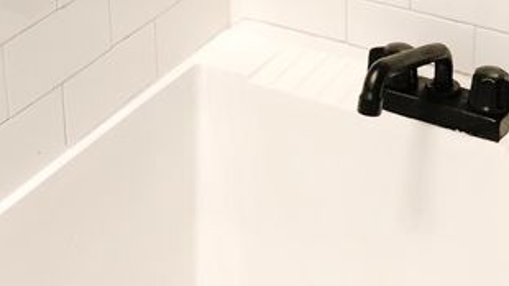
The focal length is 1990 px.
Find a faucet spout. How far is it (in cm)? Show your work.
Location: (403, 68)
Endpoints: (360, 92), (450, 55)
Apparent size = √((450 - 360)² + (92 - 55)²) = 97 px
Actual size ≈ 8.7 cm
Depth = focal length × actual size / apparent size = 1990 × 8.7 / 97 = 178.5 cm
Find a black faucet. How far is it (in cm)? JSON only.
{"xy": [439, 91], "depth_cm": 185.4}
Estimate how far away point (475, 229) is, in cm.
186.3
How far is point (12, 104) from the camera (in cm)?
173.6
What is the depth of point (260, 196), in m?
1.971
